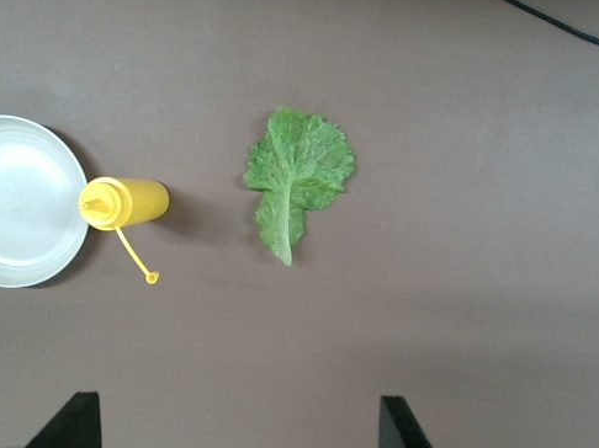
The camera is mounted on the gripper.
Question: Measure the sideways offset of the yellow squeeze bottle from the jaws. (in inches)
Answer: left 5.0

Question: Move the jaws to point at the green lettuce leaf: how far each way (inches)?
Answer: right 1.7, then up 3.7

Question: How far is the green lettuce leaf in front of your fingers, counting only the gripper's forward direction (inches)? Leave out the unit.
Answer: 15.1

Question: 5 in forward along the gripper axis — would that still leave it short of the yellow squeeze bottle?
Answer: yes

